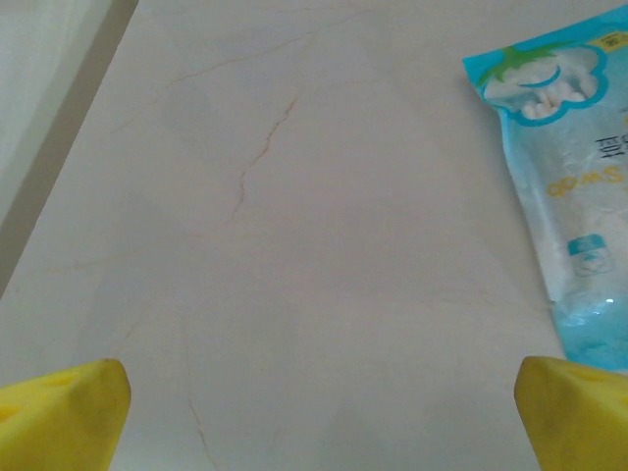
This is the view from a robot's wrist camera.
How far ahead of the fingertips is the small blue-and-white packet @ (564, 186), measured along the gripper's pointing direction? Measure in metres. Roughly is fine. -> 0.10 metres in the pointing direction.
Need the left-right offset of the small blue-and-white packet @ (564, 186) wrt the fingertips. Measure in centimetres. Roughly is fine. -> Maybe 11 centimetres to the right.
